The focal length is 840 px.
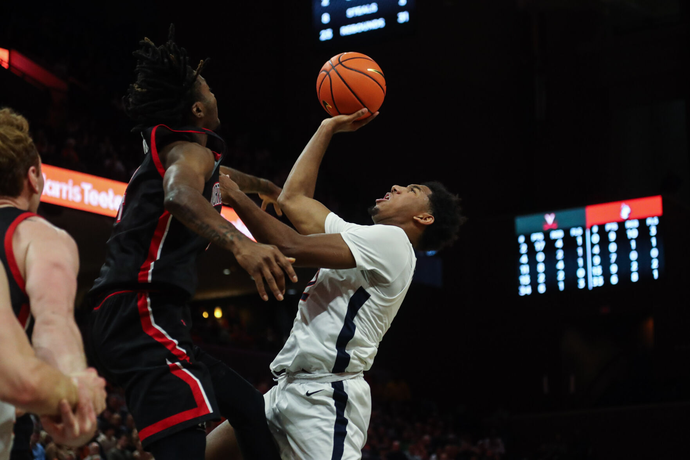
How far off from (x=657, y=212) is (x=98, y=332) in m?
11.0

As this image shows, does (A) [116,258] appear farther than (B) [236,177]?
No

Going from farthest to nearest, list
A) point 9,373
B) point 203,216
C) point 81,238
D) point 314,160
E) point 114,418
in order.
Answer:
1. point 81,238
2. point 114,418
3. point 314,160
4. point 203,216
5. point 9,373

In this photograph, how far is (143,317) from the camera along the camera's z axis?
293 centimetres

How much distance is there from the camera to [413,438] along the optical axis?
43.2 ft

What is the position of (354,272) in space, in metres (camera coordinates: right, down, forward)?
(0.04, 0.18, 3.58)

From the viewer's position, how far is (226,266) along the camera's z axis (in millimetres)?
16062

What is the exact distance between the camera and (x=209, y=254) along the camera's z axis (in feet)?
48.0

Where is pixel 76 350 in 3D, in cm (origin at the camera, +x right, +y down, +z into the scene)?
(-64, 29, 202)

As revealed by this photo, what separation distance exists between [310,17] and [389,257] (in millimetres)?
15162

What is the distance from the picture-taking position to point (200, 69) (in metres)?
3.46

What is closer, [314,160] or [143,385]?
[143,385]

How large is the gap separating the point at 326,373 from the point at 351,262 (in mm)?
468

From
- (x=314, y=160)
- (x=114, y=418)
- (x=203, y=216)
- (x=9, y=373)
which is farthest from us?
(x=114, y=418)

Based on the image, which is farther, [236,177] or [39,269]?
[236,177]

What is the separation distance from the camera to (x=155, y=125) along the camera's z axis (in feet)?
10.6

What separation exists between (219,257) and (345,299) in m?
11.8

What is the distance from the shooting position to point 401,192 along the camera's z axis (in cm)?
395

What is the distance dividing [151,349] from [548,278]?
37.3 feet

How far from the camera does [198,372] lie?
297cm

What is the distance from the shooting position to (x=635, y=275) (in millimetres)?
12531

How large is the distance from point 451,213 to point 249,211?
1.11m

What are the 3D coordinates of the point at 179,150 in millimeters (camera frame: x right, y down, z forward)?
(-600, -287, 3031)
